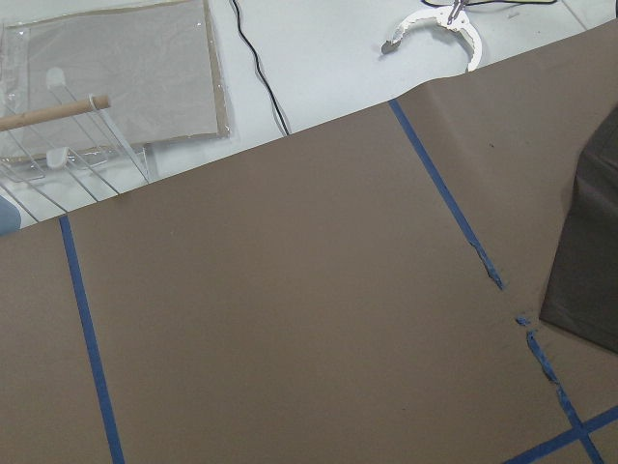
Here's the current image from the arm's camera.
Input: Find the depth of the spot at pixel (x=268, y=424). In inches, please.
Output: 16.5 in.
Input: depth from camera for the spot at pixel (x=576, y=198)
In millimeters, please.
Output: 500 mm.
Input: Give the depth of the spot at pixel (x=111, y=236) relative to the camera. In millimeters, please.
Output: 486 mm.
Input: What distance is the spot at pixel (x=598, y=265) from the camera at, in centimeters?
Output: 47.4 cm.
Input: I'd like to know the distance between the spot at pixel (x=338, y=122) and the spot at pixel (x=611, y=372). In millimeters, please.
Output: 387 mm.
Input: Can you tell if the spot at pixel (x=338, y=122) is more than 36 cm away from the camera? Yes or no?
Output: Yes.
